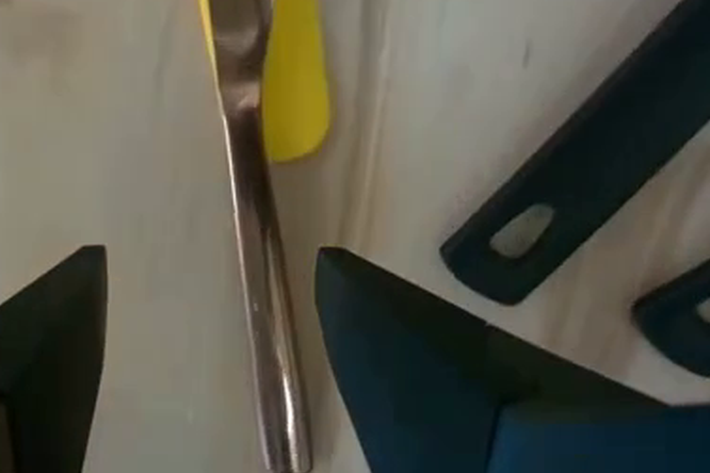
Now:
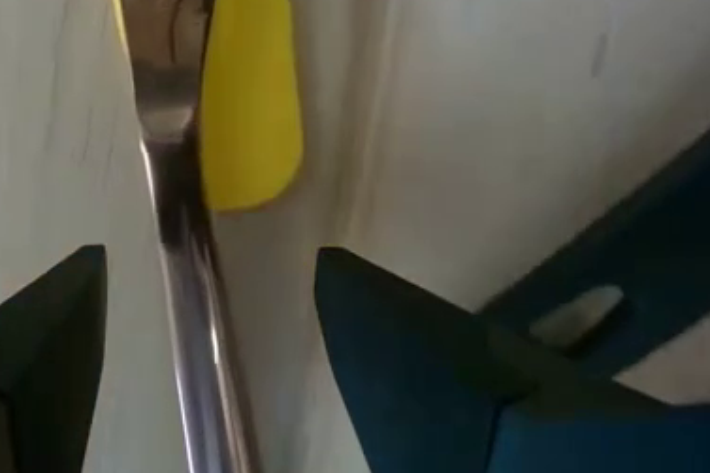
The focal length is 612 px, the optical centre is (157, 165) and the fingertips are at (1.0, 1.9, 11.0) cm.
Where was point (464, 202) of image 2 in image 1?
[443, 154]
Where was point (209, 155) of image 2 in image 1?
[268, 122]
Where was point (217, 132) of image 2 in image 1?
[273, 104]
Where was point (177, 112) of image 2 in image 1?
[247, 88]
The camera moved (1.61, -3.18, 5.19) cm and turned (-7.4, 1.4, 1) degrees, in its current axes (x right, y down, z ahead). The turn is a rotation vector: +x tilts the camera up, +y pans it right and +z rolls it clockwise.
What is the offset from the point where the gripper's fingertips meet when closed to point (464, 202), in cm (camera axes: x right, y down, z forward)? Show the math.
Same point in image 1: (443, 154)
Lens distortion: small
Corrected for the turn = (443, 154) rotated by (7.4, -1.4, -1) degrees = (427, 70)
Parallax in y = 70 - 202 = -132 px
Pixels from centre = 70 - 165 = -95 px
Depth = (focal length * move down - pixels from centre * move ahead) / parallax = (612 * (-3.18) - (-95) * 5.19) / (-132) = (-1946.16 - (-493.05)) / (-132) = -1453.11 / (-132) = 11.0 cm
Right of the camera = (x - centre x) * depth / focal length = (464 - 157) * 11.0 / 612 = 5.5 cm
Down from the camera = (y - centre y) * depth / focal length = (202 - 165) * 11.0 / 612 = 0.7 cm
From the fingertips = (right, down, depth) - fingertips = (5.5, 0.7, 11.0) - (1.0, 1.9, 11.0) = (4.5, -1.2, 0.0) cm
Between the fingers? maybe
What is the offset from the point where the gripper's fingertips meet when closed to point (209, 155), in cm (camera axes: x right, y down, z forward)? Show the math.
Same point in image 1: (268, 122)
Lens distortion: small
Corrected for the turn = (268, 122) rotated by (7.4, -1.4, -1) degrees = (253, 40)
Parallax in y = 40 - 155 = -115 px
Pixels from centre = 40 - 165 = -125 px
Depth = (focal length * move down - pixels from centre * move ahead) / parallax = (612 * (-3.18) - (-125) * 5.19) / (-115) = (-1946.16 - (-648.75)) / (-115) = -1297.41 / (-115) = 11.3 cm
Right of the camera = (x - centre x) * depth / focal length = (209 - 157) * 11.3 / 612 = 1.0 cm
Down from the camera = (y - centre y) * depth / focal length = (155 - 165) * 11.3 / 612 = -0.2 cm
From the fingertips = (right, down, depth) - fingertips = (1.0, -0.2, 11.3) - (1.0, 1.9, 11.0) = (0.0, -2.1, 0.3) cm
Between the fingers? no
